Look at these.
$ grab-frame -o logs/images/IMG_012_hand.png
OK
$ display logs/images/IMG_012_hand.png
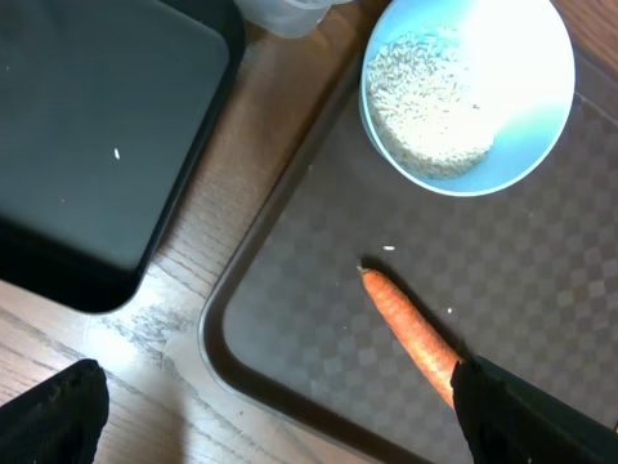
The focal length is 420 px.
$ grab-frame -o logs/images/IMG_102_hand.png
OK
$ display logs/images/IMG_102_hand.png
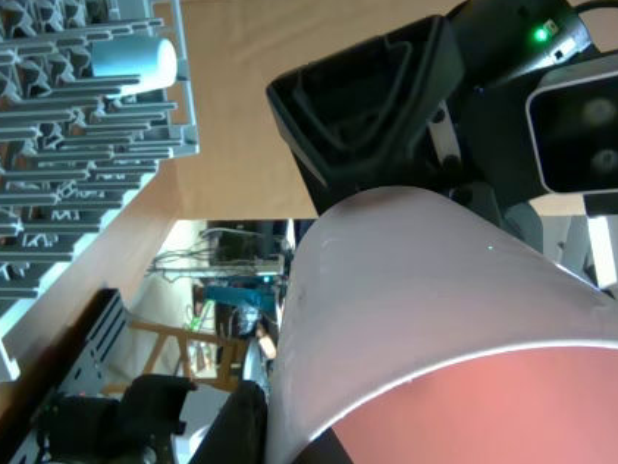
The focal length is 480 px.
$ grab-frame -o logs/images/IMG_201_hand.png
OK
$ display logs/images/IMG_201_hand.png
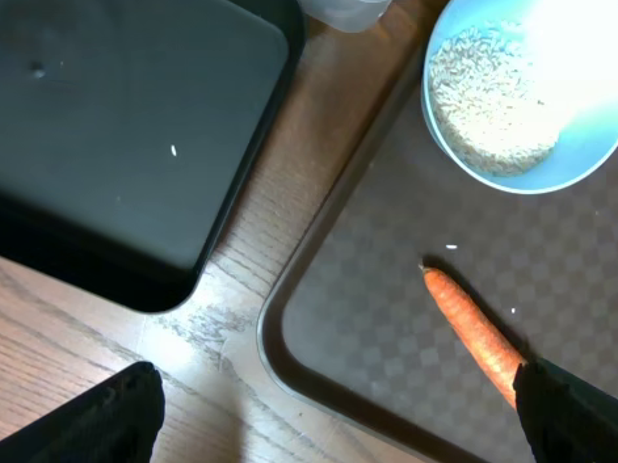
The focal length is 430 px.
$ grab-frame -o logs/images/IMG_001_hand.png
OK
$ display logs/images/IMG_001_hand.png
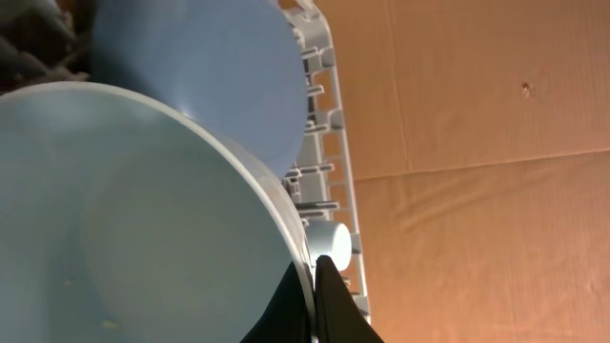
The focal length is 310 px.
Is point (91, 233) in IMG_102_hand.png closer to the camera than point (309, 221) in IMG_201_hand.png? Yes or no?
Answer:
No.
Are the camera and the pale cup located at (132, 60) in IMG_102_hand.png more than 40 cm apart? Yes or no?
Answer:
Yes.
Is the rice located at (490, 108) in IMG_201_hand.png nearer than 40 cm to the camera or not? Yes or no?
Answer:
Yes.
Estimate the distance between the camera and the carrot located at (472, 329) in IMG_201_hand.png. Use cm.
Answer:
26.2
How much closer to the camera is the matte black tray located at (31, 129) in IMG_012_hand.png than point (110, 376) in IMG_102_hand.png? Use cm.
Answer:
35.5
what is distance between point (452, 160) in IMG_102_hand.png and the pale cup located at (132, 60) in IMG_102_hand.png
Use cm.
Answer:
46.5
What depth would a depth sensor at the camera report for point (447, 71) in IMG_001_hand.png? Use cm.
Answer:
53.2
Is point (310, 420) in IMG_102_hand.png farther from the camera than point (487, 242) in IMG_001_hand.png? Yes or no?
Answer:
No.
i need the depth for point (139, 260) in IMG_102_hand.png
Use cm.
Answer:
72.9
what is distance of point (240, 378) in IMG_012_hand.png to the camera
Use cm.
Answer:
27.9
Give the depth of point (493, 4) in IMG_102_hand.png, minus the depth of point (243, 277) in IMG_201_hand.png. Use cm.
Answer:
-4.1
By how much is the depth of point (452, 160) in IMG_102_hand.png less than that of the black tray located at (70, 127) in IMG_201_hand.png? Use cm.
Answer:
6.3
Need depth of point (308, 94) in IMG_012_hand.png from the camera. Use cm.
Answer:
26.4
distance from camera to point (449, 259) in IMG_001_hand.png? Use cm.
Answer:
55.3
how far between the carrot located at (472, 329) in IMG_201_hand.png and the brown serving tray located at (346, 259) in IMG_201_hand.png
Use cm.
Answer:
9.0
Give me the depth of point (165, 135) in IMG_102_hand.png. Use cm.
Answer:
68.6
